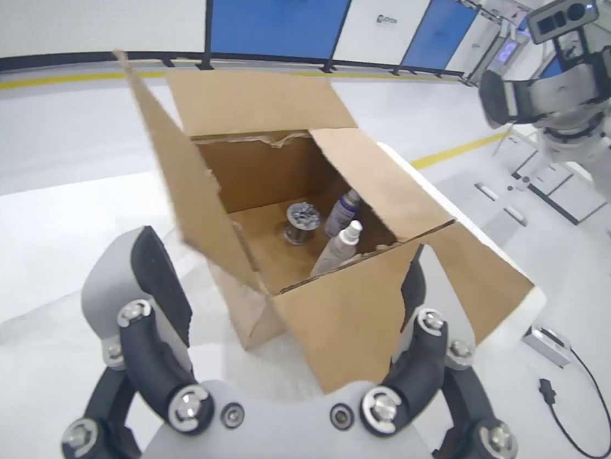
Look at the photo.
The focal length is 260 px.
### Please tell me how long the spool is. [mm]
74 millimetres

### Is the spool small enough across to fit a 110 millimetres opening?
yes

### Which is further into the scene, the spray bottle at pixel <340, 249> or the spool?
the spool

